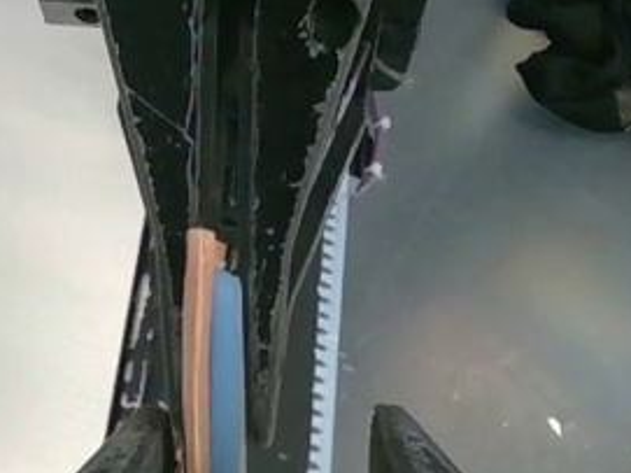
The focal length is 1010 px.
the spot at pixel (355, 220) to the spot at pixel (26, 71) straight line (centimetres) = 22.8
the spot at pixel (87, 350) camera range (centimetres) = 52.6
nearer of the spot at pixel (443, 164) and the spot at pixel (26, 71) = spot at pixel (26, 71)
spatial distance the spot at pixel (87, 350) to the spot at pixel (238, 143) (centimetres) = 38.3
the spot at pixel (394, 262) depth (from camera) (centimetres) = 67.3
the spot at pixel (238, 143) distance from lens (centimetres) = 16.6
depth at the spot at pixel (355, 220) (centimetres) = 67.2
